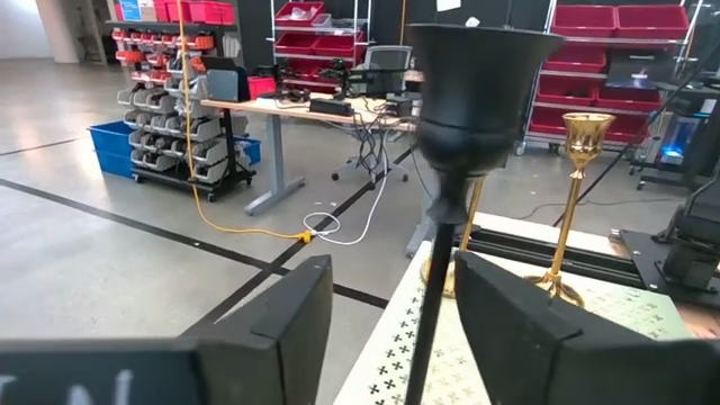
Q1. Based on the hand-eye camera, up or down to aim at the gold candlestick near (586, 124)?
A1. up

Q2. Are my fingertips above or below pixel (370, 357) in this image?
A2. above

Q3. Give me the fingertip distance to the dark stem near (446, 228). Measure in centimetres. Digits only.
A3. 2.3

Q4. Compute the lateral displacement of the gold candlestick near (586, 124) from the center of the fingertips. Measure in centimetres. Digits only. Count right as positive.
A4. 14.4

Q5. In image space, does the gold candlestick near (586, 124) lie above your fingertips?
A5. yes

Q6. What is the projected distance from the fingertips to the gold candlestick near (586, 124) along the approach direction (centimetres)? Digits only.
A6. 15.9

